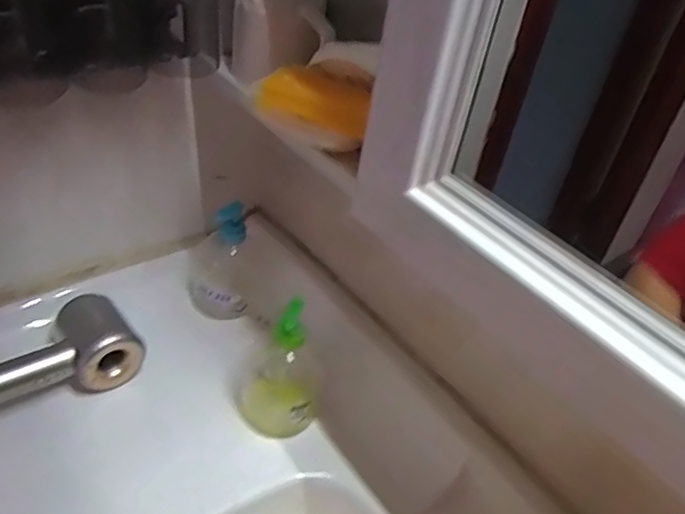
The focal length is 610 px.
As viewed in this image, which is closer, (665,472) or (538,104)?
(665,472)

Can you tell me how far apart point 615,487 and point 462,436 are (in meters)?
0.149

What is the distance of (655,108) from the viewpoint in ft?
5.556

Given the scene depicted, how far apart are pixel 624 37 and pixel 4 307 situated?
1.527 metres

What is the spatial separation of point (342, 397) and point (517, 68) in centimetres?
67.6

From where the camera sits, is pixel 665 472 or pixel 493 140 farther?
pixel 493 140

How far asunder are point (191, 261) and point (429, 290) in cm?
31.7

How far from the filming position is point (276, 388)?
2.243 ft

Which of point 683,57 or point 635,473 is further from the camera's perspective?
point 683,57

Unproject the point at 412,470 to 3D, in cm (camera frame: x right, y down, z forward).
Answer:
(7.2, 22.3, 65.0)

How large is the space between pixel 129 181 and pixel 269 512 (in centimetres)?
40.5

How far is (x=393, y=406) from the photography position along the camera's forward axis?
2.244 ft

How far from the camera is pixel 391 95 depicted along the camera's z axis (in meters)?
0.409

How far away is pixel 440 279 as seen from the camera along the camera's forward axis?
68.6 centimetres

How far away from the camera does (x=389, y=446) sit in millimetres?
667

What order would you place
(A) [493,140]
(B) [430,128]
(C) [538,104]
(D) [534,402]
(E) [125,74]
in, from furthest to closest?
(C) [538,104] → (A) [493,140] → (D) [534,402] → (E) [125,74] → (B) [430,128]

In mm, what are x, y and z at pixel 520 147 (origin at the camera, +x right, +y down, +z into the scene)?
(446, -276, 1559)

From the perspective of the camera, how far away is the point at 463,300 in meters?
0.677

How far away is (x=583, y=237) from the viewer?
6.409 ft

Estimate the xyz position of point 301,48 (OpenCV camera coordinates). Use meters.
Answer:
(-0.041, -0.209, 0.606)

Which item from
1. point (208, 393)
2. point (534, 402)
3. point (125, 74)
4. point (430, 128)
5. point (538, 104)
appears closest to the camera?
point (430, 128)

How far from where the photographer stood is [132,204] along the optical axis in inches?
29.80

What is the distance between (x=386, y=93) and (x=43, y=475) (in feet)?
1.746
